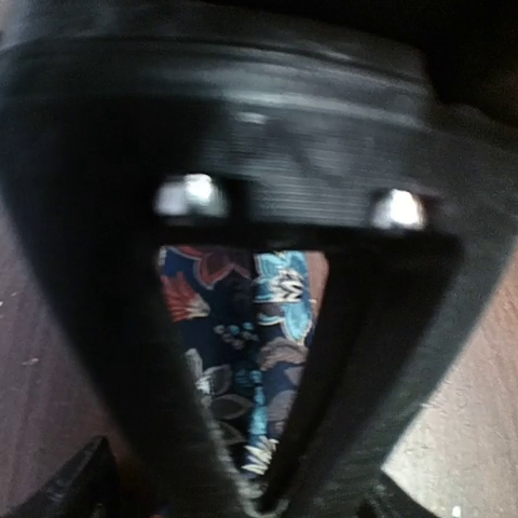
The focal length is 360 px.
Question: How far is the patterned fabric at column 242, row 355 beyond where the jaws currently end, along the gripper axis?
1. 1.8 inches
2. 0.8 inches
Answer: 2

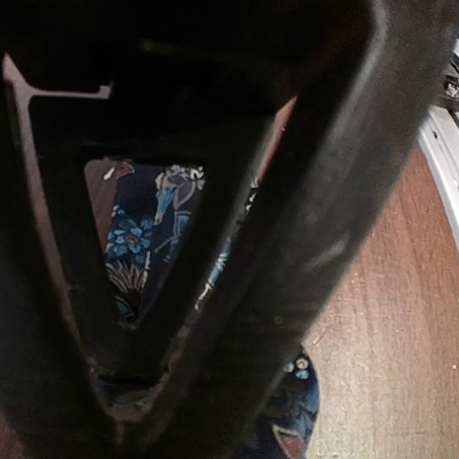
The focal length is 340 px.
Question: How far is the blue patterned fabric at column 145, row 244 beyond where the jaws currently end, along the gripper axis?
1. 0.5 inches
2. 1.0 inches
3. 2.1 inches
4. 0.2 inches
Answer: 3

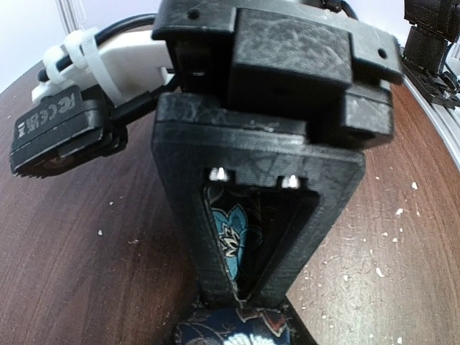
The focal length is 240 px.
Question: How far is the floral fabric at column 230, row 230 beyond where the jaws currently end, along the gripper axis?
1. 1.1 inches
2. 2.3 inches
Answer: 1

